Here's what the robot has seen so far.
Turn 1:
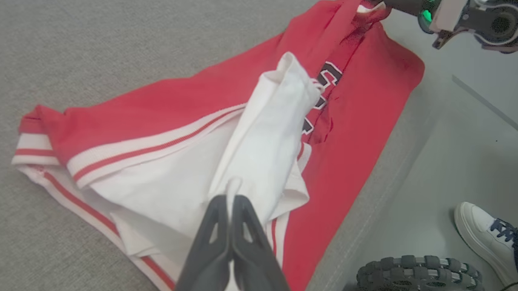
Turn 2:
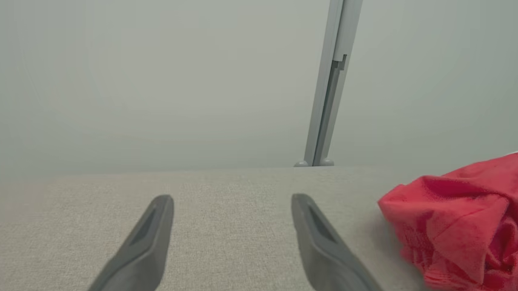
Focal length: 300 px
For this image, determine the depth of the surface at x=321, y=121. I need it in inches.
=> About 29.5 inches.
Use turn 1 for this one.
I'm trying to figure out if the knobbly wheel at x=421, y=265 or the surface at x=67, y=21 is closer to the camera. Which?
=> The surface at x=67, y=21.
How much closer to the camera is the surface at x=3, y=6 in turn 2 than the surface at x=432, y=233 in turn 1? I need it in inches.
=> 7.6 inches.
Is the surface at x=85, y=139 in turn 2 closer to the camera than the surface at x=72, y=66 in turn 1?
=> Nope.
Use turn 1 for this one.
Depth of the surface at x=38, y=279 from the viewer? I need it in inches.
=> About 5.1 inches.
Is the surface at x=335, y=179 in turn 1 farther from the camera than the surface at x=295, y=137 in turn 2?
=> Nope.
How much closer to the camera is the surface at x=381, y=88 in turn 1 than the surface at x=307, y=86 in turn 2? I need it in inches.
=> 13.6 inches.
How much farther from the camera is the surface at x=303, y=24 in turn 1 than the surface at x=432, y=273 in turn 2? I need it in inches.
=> 4.7 inches.
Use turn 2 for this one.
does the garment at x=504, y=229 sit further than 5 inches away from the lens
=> Yep.
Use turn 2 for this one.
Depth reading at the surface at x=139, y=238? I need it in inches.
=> About 3.1 inches.
